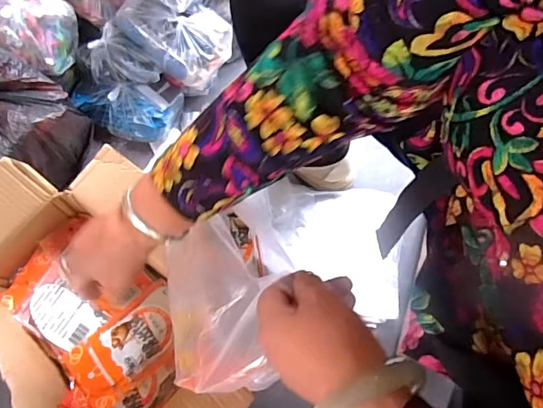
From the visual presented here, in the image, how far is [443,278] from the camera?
36.8 cm

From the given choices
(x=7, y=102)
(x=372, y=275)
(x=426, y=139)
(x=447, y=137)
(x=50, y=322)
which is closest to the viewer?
(x=447, y=137)

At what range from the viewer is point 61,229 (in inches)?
24.09

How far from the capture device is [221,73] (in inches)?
33.91

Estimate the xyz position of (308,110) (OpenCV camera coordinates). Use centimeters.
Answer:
(2.5, -6.4, 32.1)

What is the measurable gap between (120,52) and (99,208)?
0.313 meters

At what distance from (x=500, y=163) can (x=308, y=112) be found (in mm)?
130

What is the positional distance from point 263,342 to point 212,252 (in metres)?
0.220

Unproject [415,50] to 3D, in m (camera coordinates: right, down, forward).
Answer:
(0.077, -0.084, 0.261)

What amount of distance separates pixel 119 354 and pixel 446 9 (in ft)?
1.610

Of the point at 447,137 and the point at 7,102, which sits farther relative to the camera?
the point at 7,102

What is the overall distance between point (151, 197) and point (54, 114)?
0.396 metres

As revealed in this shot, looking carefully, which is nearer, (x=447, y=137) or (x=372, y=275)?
(x=447, y=137)

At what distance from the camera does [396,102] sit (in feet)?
1.050

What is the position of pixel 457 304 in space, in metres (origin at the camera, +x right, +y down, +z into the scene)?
(0.134, 0.073, 0.359)

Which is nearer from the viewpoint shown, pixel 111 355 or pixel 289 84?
pixel 289 84

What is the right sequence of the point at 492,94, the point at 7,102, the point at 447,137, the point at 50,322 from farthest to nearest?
the point at 7,102 → the point at 50,322 → the point at 447,137 → the point at 492,94

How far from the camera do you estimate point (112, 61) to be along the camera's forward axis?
28.52 inches

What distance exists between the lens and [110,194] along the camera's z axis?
55.9cm

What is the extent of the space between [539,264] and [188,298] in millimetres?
351

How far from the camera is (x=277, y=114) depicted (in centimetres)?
32.2

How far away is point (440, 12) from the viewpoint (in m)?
0.236

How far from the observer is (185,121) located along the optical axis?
81.4 cm
